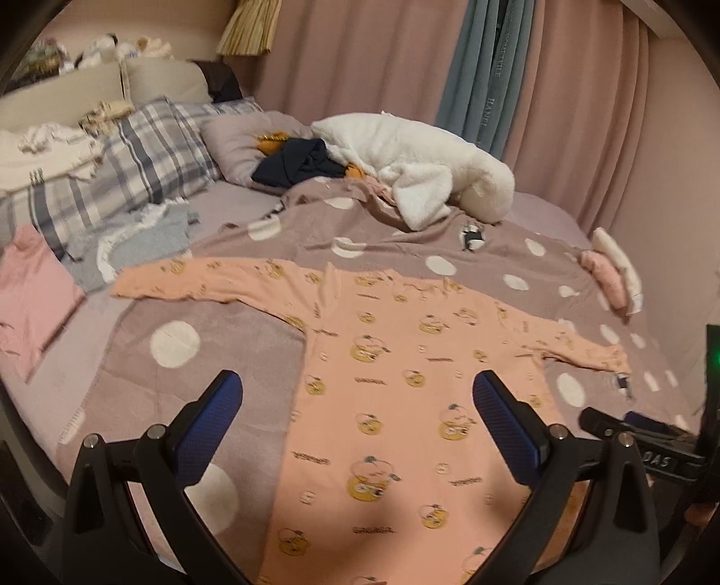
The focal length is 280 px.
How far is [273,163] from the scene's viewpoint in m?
0.669

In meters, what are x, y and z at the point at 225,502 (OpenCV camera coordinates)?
(-0.111, 0.172, 0.158)

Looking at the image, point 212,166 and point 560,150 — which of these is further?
point 560,150

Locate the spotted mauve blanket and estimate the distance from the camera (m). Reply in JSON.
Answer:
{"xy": [216, 315], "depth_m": 0.324}

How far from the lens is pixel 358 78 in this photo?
3.575 ft

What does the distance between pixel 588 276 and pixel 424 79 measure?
3.802ft

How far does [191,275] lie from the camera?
364 mm

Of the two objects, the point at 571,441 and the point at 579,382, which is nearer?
the point at 571,441

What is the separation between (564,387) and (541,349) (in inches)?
3.17

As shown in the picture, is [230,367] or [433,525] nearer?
[433,525]

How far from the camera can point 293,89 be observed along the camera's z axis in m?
1.151

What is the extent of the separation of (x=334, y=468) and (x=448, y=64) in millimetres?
1554

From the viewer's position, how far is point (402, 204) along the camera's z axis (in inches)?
24.61

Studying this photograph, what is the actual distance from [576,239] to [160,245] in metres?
1.379

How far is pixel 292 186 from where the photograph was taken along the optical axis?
65.4 centimetres

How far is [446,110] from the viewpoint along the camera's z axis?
43.98 inches

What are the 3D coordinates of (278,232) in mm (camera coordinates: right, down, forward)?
(-162, -120, 516)

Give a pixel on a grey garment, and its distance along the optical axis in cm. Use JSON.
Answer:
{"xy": [143, 243], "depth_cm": 39.2}

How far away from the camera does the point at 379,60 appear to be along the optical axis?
39.87 inches

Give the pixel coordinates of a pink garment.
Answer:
(32,292)
